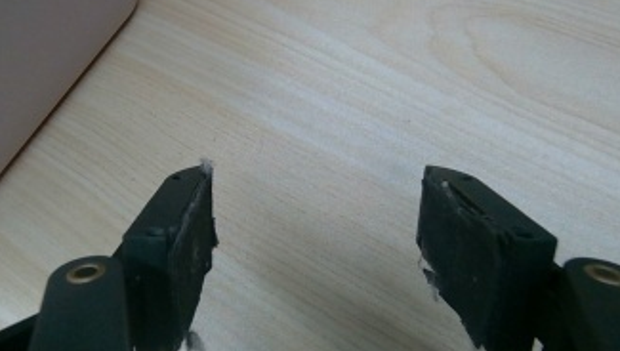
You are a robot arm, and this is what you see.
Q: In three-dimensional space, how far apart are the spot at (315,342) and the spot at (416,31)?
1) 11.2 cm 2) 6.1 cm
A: 1) 11.2 cm
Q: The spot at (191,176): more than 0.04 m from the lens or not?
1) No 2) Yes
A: 2) Yes
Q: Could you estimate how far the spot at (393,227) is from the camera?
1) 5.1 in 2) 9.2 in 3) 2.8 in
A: 1) 5.1 in
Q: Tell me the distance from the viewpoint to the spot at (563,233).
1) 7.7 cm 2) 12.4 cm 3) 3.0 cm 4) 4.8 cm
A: 2) 12.4 cm
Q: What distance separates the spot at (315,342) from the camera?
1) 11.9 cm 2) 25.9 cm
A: 1) 11.9 cm
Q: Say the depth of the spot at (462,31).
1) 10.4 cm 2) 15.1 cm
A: 2) 15.1 cm
